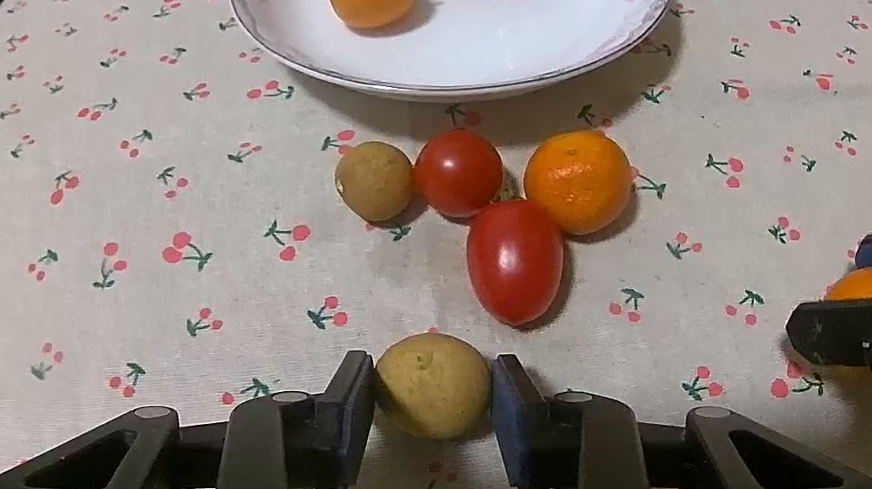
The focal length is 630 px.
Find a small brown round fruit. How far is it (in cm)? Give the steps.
Location: (433, 400)
Endpoints: (433, 332), (433, 439)
Span in pixels = 439 - 332 = 107 px
Physical span ≈ 2.7 cm
Depth = focal length × physical span / span in pixels = 630 × 2.7 / 107 = 15.9 cm
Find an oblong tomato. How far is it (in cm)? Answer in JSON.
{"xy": [513, 261], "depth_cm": 18.0}
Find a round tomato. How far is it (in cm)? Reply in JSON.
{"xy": [458, 171], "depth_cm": 19.8}
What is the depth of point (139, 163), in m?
0.233
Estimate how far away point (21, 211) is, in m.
0.221
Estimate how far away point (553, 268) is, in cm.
18.3
